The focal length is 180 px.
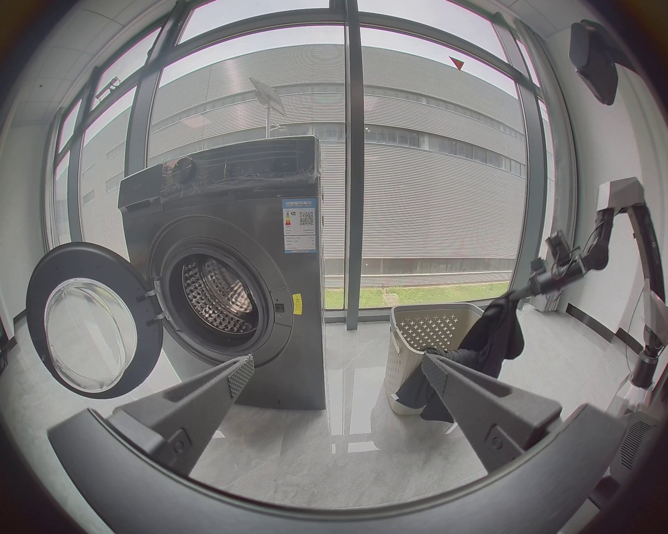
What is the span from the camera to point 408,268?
3.587 ft

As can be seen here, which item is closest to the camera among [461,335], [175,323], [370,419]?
[175,323]

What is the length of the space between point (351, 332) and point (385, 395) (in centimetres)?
44.3

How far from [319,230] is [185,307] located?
489mm

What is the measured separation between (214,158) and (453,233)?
1.240 m

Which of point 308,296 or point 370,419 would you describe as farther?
point 370,419

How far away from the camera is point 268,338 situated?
44.2cm

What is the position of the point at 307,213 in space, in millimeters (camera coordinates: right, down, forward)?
(-53, -104, 345)

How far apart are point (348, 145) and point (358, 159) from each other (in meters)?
0.097

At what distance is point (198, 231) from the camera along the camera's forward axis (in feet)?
1.144

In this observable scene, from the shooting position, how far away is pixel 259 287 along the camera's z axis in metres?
0.400

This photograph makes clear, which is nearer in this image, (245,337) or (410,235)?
(245,337)

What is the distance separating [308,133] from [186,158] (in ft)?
2.412

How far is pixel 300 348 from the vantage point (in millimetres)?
449

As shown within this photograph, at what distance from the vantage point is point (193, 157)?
0.295m

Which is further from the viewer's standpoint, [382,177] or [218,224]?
[382,177]

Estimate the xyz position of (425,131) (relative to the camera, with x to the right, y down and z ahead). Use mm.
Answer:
(518, -769, 804)

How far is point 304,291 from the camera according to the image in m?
0.396

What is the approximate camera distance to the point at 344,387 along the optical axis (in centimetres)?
67.0

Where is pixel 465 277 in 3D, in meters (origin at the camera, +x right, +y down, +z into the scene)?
(0.949, 0.074, 1.130)

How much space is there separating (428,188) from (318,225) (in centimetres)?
89.1

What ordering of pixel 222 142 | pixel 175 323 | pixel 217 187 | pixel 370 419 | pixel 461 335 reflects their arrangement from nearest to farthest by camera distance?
pixel 217 187 < pixel 175 323 < pixel 370 419 < pixel 461 335 < pixel 222 142

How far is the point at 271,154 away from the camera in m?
0.304
